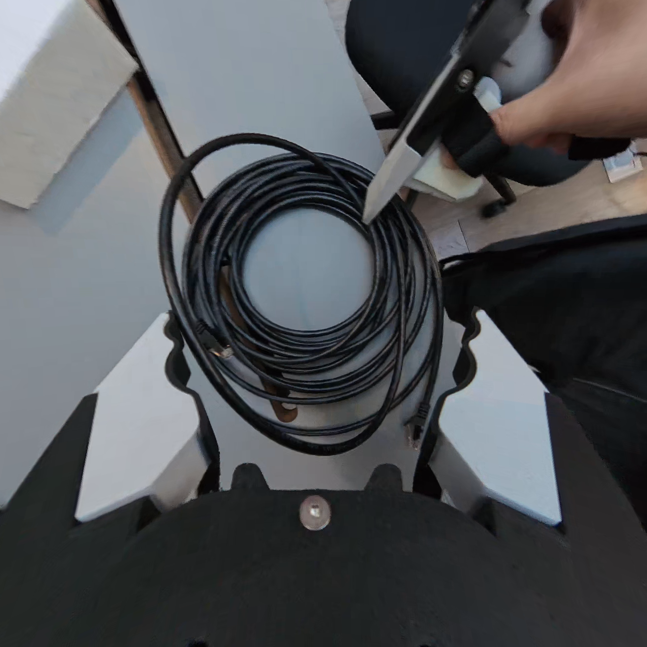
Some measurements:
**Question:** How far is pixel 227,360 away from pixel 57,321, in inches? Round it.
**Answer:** Roughly 6 inches

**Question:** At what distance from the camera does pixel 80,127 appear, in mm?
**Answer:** Roughly 219 millimeters

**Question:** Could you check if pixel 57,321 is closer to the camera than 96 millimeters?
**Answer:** No

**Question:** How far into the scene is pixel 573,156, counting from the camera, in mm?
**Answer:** Roughly 164 millimeters

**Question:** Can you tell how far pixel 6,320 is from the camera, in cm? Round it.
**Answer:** Roughly 24 centimeters

